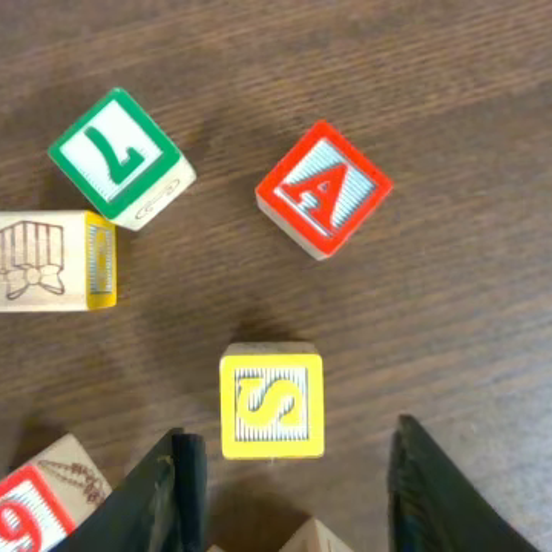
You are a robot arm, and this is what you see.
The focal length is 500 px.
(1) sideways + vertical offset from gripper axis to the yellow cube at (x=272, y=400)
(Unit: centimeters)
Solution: Aligning the claw with the yellow cube at (x=272, y=400) in the gripper frame takes 0.1 centimeters to the left and 2.6 centimeters down.
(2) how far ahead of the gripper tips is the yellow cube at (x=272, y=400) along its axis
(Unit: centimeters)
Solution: The forward offset of the yellow cube at (x=272, y=400) from the gripper's fingertips along the approach axis is 4.6 centimeters.
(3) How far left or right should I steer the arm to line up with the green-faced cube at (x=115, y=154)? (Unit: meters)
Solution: The off-center distance of the green-faced cube at (x=115, y=154) from the gripper centerline is 0.048 meters to the left.
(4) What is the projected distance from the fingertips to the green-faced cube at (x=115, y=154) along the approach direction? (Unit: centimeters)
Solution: The along-axis distance from the fingertips to the green-faced cube at (x=115, y=154) works out to 7.9 centimeters.
